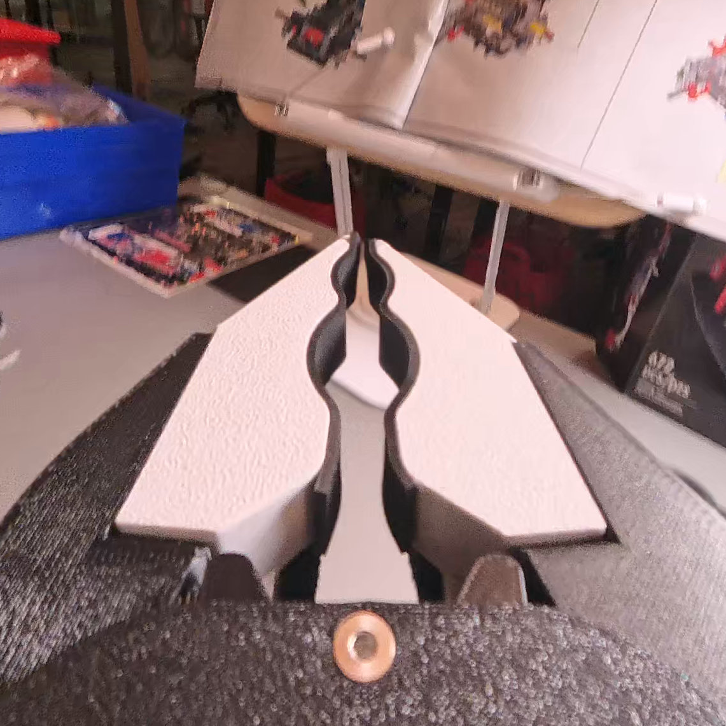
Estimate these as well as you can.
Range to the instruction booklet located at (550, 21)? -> about 26.9 cm
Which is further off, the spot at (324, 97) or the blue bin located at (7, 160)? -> the blue bin located at (7, 160)
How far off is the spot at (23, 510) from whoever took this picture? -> about 7.0 cm
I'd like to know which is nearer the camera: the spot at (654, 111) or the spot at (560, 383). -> the spot at (560, 383)
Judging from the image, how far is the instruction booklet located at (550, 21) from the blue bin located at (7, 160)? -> about 45.2 cm
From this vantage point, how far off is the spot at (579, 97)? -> about 27.0 cm
